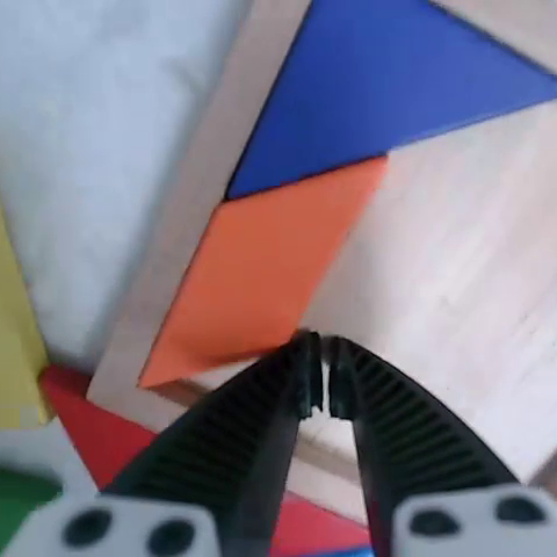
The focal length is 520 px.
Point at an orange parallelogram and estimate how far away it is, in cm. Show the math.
Pixel: (259, 273)
Edges: (202, 236), (311, 298)
Apparent size = sqrt((311 - 202)^2 + (298 - 236)^2) = 125 px
Real size: about 2.6 cm
Distance = focal length * real size / apparent size = 520 * 2.6 / 125 = 10.8 cm
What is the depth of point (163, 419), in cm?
12.5
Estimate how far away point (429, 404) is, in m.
0.102
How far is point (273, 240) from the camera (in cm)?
10.9
